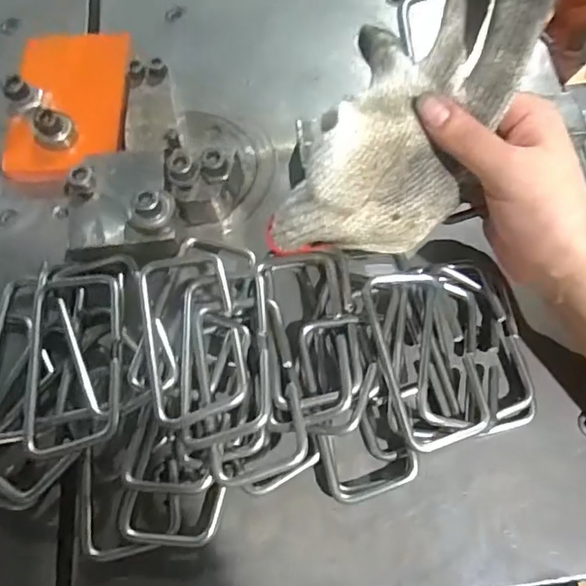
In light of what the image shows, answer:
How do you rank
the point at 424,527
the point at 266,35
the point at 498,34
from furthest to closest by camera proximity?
1. the point at 266,35
2. the point at 424,527
3. the point at 498,34

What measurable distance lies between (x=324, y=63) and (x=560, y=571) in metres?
0.396

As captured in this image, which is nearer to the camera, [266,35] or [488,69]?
[488,69]

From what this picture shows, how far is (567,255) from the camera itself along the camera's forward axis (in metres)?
0.257

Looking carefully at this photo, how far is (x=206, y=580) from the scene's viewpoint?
0.911 ft

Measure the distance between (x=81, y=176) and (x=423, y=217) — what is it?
0.698 feet

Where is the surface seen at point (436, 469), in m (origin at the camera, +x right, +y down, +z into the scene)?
(0.082, 0.101, 0.288)

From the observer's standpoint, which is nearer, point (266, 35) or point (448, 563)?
point (448, 563)

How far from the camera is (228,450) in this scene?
0.290m

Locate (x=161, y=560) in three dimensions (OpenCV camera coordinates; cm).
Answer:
(-6.9, 14.4, 28.2)

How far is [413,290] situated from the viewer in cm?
32.9

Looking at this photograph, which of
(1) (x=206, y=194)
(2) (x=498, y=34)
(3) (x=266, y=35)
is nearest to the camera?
(2) (x=498, y=34)

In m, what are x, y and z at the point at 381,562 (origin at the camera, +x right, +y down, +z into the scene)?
(0.048, 0.147, 0.273)

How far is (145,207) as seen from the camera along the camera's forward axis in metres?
0.334

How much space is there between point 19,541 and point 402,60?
329mm

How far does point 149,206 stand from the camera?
33.2cm

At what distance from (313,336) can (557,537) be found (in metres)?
0.178

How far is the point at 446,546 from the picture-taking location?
0.888 feet

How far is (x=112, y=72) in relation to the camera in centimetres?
43.2

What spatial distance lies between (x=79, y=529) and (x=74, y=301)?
135 millimetres

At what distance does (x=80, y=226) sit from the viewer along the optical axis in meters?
0.348

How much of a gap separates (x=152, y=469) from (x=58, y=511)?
2.21 inches

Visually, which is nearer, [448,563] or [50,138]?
[448,563]
